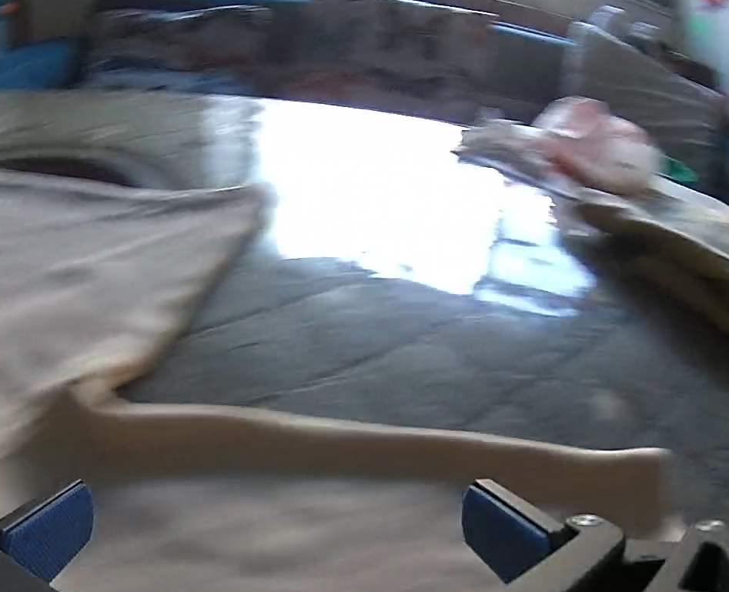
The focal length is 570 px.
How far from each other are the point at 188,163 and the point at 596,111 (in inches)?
15.11

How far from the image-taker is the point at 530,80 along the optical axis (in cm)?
176.9

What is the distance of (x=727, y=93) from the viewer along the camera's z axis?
187.5 centimetres

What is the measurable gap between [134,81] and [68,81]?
27.1 centimetres

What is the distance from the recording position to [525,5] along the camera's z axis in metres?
2.279

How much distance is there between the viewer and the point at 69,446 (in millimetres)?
166

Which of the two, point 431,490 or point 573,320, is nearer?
point 431,490

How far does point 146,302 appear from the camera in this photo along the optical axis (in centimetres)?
24.8

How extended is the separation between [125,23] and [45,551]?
1.962m

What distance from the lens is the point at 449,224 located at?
37.8 centimetres

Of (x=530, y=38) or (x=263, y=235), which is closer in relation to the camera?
(x=263, y=235)

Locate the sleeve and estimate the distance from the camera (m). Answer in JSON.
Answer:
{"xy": [355, 438], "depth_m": 0.187}

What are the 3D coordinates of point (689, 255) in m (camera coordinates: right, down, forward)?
(0.219, -0.031, 0.339)

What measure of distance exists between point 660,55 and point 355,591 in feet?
7.025

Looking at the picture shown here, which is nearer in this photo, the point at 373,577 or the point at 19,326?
the point at 373,577

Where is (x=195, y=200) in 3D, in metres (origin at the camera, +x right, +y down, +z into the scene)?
(-0.105, -0.062, 0.349)

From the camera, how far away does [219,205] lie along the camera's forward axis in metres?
0.348

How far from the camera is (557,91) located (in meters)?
1.778
